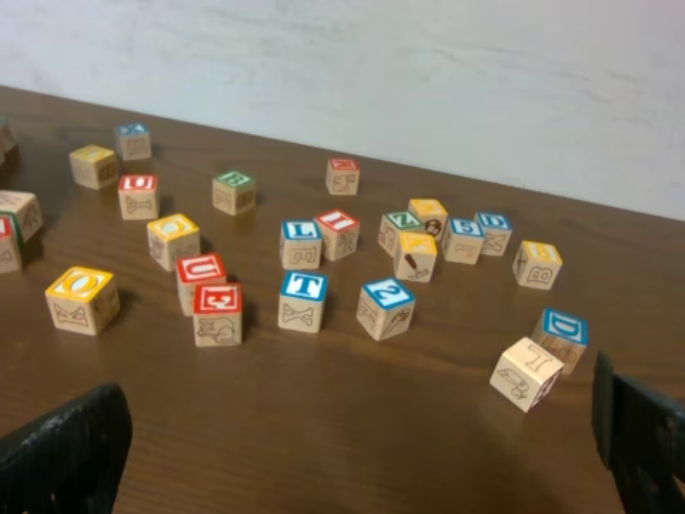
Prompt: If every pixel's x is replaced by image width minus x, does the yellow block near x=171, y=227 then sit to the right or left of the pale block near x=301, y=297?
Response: right

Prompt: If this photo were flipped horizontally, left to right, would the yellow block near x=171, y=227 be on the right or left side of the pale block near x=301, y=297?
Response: right

